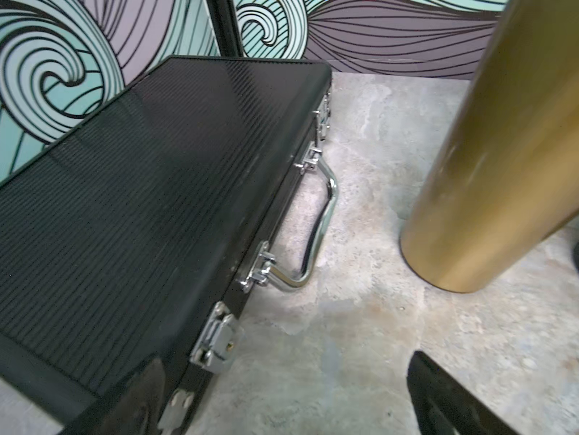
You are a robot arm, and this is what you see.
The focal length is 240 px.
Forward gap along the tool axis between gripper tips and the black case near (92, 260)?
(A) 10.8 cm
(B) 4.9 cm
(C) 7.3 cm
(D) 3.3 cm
B
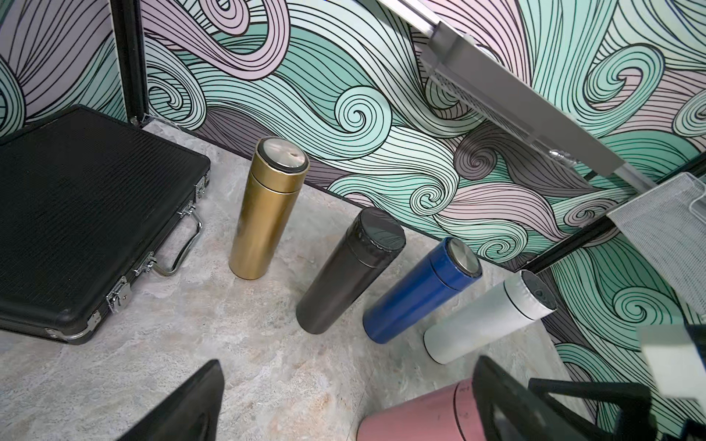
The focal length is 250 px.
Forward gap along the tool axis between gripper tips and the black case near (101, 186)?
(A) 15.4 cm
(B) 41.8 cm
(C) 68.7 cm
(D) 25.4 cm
D
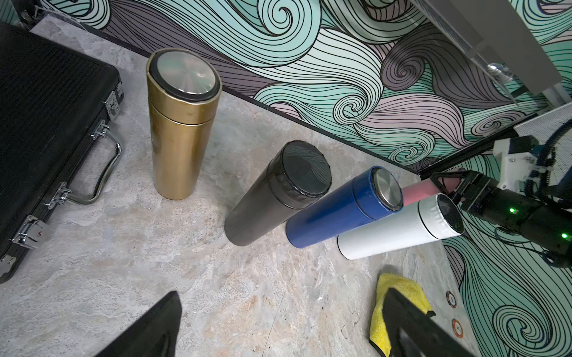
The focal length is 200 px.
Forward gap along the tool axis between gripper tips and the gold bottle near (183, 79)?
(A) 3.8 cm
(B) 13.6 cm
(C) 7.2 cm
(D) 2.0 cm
B
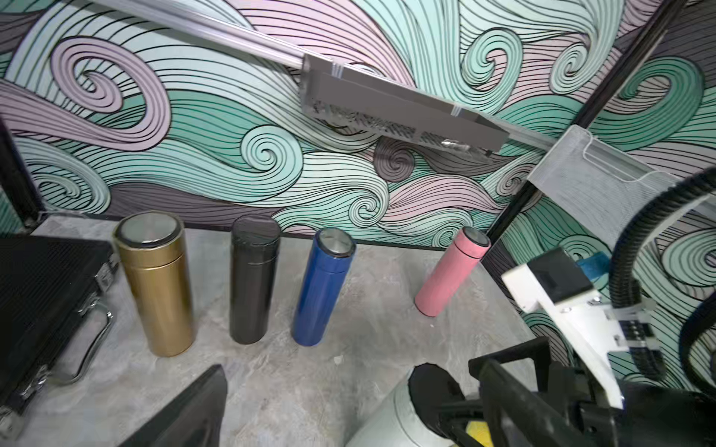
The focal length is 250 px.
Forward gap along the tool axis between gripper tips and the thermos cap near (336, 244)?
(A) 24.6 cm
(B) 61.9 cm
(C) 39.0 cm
A
